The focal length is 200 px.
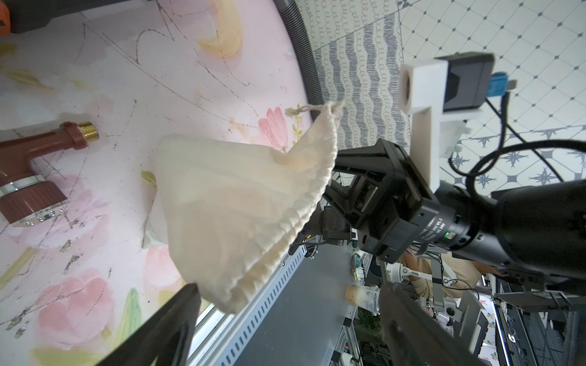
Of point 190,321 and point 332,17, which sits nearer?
point 190,321

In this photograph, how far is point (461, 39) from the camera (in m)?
0.509

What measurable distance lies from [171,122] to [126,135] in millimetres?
63

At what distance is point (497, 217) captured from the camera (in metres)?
0.168

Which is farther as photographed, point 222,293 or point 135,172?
point 135,172

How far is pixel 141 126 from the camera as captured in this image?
28.0cm

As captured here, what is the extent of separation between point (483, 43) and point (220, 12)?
60.6 centimetres

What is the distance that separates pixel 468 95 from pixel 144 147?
0.349 meters

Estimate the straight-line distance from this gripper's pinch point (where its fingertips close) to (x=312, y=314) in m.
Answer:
0.617

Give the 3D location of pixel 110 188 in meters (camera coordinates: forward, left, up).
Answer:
(0.250, 0.217, -0.012)

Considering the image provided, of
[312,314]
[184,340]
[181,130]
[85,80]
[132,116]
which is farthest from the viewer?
[312,314]

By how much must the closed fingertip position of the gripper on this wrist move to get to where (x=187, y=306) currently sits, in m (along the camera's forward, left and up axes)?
(-0.009, 0.043, 0.000)

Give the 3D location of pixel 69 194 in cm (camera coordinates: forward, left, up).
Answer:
(22.2, 23.8, -1.6)

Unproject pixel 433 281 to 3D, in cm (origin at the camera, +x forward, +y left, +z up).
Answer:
(74.4, -52.2, -35.3)

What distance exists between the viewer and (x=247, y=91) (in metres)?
0.443

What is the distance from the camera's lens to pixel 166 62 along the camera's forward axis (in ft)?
1.015

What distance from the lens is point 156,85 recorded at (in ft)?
0.975

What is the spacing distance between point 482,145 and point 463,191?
54.6cm

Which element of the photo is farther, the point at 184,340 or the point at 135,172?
the point at 135,172

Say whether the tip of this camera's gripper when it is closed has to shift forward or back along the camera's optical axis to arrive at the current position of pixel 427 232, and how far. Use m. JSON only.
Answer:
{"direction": "forward", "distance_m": 0.082}

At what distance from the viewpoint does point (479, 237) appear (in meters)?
0.174

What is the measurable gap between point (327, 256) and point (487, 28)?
27.77 inches

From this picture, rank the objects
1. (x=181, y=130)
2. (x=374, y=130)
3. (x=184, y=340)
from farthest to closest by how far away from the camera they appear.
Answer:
1. (x=374, y=130)
2. (x=181, y=130)
3. (x=184, y=340)

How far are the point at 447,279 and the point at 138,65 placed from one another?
3.406 feet

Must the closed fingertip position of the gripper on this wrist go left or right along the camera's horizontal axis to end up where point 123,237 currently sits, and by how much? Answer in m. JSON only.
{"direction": "left", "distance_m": 0.209}

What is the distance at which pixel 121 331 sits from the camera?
0.829ft

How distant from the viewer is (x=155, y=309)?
11.19 inches
